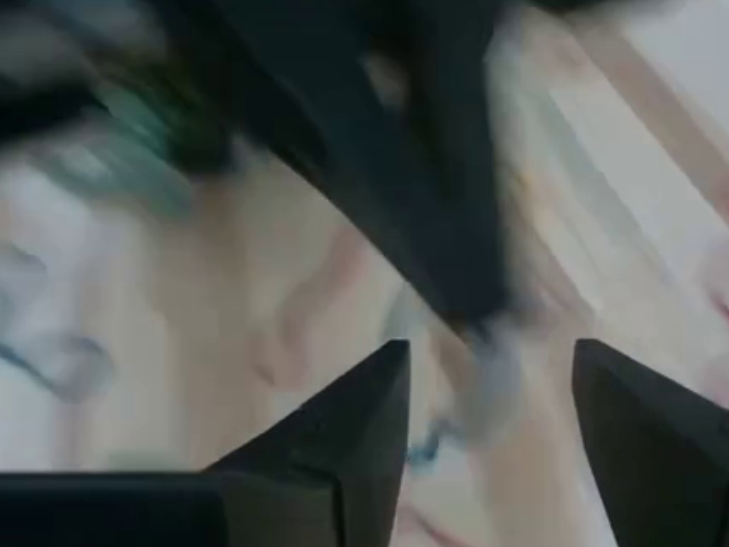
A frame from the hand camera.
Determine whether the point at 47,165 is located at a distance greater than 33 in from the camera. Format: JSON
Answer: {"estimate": false}
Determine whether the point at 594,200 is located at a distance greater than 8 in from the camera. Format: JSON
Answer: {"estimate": true}
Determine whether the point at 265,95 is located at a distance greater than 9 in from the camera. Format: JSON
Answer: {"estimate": false}
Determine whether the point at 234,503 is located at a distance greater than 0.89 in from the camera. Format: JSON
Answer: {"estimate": true}
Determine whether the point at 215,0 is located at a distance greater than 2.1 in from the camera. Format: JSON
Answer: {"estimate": true}
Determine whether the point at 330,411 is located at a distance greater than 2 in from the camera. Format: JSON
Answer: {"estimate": true}
